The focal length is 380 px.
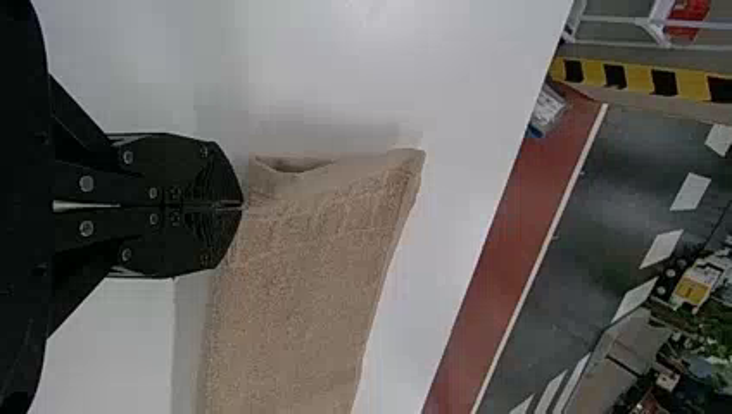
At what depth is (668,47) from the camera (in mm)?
1438

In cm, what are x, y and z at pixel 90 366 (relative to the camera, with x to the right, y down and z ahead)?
(-17.5, 10.2, 23.4)

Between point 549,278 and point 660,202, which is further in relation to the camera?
point 660,202

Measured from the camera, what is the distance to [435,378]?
8.243 feet

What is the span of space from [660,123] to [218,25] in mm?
4252

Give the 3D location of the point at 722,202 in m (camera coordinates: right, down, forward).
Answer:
(7.750, -0.061, 8.058)

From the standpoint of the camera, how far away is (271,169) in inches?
9.34

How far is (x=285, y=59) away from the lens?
0.219 meters

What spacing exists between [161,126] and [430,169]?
218mm

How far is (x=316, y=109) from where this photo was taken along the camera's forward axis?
24.4cm

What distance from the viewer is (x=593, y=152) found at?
2668 millimetres

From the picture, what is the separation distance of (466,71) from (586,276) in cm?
415.7

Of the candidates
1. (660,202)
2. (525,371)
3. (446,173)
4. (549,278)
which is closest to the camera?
(446,173)

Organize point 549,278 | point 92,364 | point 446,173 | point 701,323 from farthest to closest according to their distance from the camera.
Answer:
point 701,323 → point 549,278 → point 446,173 → point 92,364

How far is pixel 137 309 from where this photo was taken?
23.8 centimetres

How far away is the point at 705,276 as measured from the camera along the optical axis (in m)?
6.609

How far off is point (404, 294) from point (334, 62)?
9.60 inches

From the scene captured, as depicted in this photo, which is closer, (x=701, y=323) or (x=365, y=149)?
(x=365, y=149)

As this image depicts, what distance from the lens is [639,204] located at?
13.094 ft

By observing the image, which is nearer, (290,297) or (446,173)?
(290,297)

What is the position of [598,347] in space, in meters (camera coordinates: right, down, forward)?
(3.476, 2.133, 5.548)

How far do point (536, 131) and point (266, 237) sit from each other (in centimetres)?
186.0

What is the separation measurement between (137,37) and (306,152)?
11.1 cm
